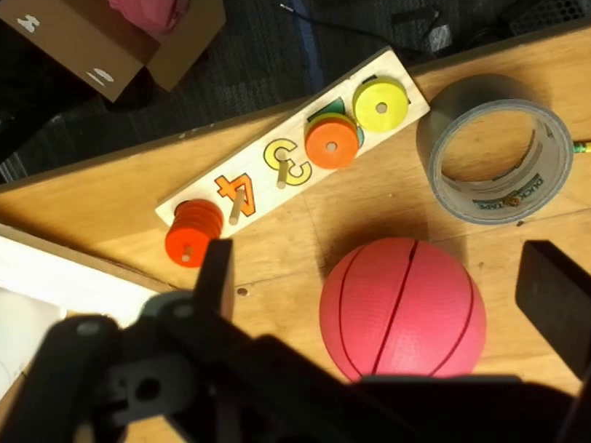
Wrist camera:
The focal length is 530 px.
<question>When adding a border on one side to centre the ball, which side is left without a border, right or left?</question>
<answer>Left.</answer>
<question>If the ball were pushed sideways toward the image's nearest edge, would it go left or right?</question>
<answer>Right.</answer>
